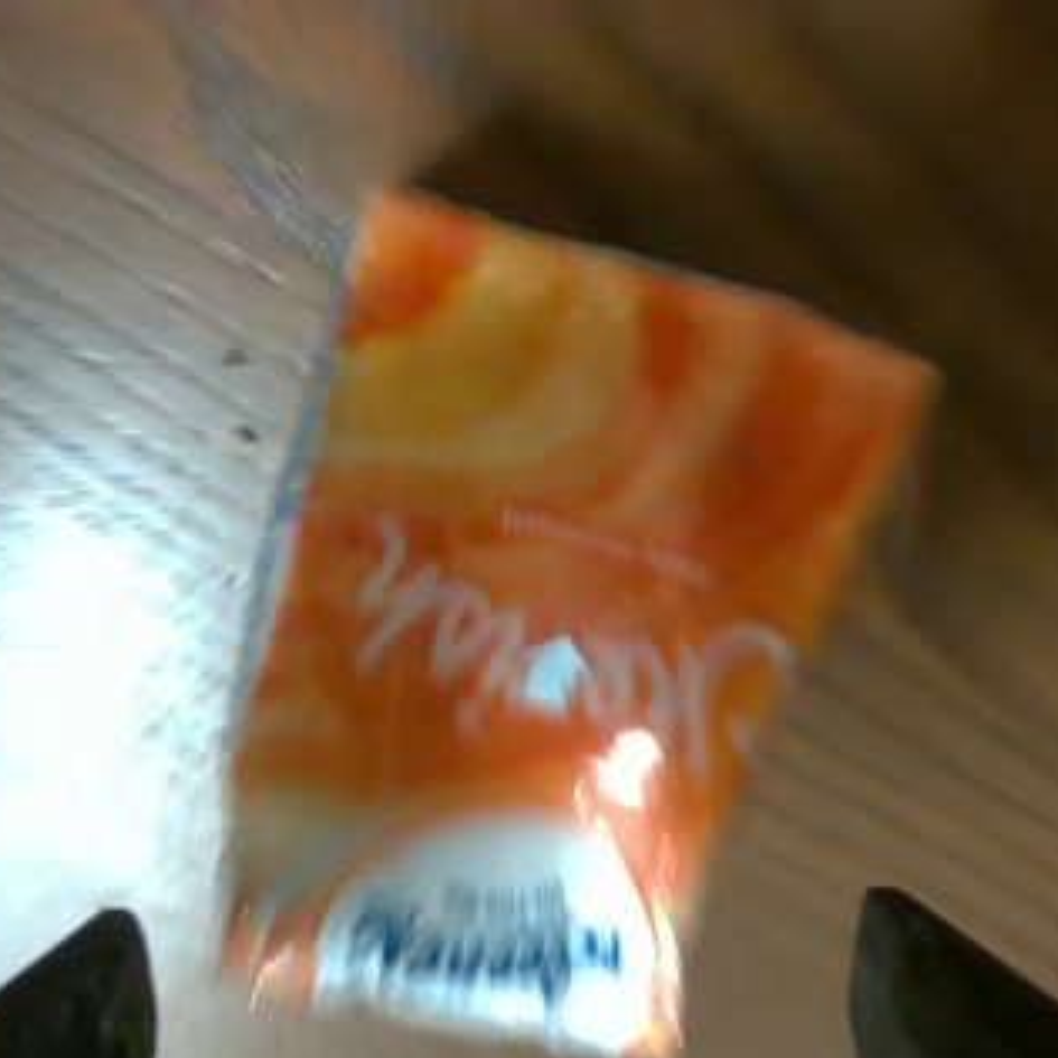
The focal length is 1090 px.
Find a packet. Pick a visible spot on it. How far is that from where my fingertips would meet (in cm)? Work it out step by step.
Where the fingertips would meet: pixel (478, 1000), depth ≈ 9.5 cm
Packet: pixel (582, 492), depth ≈ 9.5 cm
Ahead = object depth − fingertip depth = 9.5 − 9.5 = 0.0 cm
Right of the fingertips ≈ 0.9 cm
Down from the fingertips ≈ -4.4 cm
Distance = √(ahead² + right² + down²) = √(0.0² + 0.9² + (-4.4)²) = 4.5 cm
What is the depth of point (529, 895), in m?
0.100
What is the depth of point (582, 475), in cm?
9.4
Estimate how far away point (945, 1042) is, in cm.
7.6
